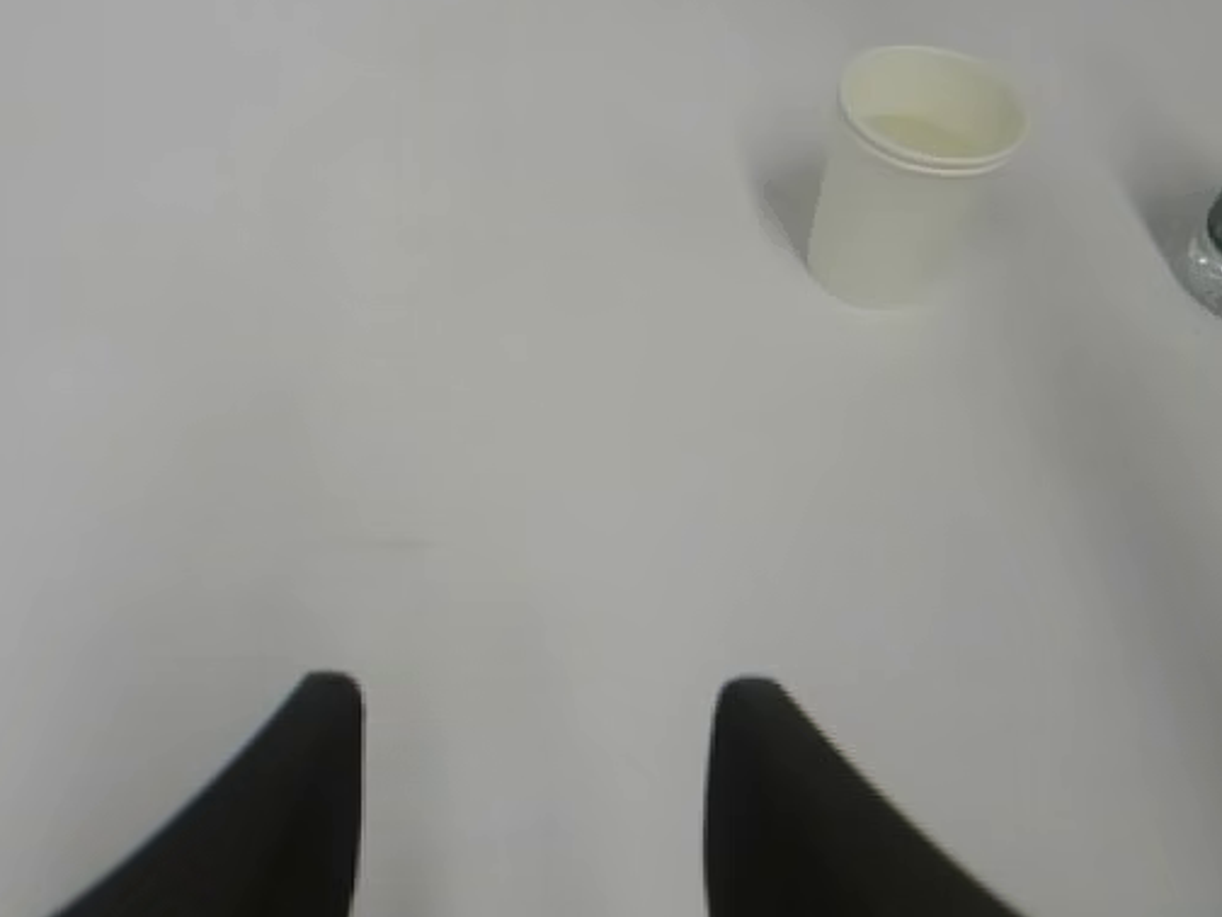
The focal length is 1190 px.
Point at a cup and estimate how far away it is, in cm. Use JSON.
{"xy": [927, 122], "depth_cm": 46.7}
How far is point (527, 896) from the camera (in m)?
0.321
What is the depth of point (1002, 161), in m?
0.420
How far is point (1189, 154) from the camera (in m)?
0.555
